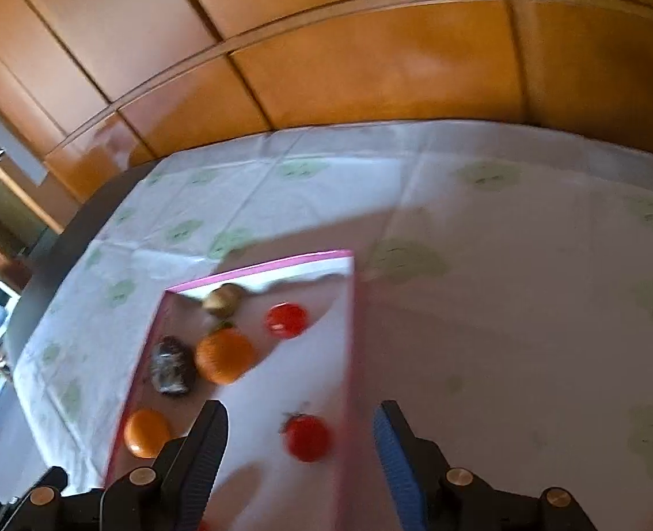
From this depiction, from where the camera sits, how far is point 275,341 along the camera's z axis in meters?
0.262

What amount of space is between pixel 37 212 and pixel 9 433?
1359 millimetres

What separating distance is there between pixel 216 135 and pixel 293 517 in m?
0.622

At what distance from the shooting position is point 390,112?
42.8 centimetres

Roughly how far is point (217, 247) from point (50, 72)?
76.6cm

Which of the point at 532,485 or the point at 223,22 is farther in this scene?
the point at 223,22

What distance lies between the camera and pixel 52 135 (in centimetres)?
86.8

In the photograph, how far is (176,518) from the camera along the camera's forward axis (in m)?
0.058

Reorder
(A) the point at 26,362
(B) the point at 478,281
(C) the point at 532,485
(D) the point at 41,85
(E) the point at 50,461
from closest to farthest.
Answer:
(C) the point at 532,485 → (B) the point at 478,281 → (E) the point at 50,461 → (A) the point at 26,362 → (D) the point at 41,85

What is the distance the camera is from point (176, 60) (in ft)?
1.575

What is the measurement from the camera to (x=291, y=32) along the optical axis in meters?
0.381

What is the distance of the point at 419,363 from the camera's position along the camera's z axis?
217 mm

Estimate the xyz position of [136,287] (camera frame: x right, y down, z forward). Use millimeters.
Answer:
(-240, 22, 404)

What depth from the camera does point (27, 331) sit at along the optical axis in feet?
1.680

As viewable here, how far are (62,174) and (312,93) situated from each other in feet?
4.048

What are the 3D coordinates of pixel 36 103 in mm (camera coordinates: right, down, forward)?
(-858, -544, 729)

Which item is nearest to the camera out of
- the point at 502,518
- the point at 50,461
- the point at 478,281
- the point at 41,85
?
the point at 502,518

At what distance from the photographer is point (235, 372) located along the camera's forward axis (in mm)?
239

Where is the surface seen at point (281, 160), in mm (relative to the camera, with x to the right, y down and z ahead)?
(-56, -136, 442)

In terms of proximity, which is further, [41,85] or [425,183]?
[41,85]

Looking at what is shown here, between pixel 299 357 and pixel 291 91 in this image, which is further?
pixel 291 91

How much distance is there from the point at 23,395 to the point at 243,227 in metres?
0.462

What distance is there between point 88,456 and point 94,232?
0.514 m
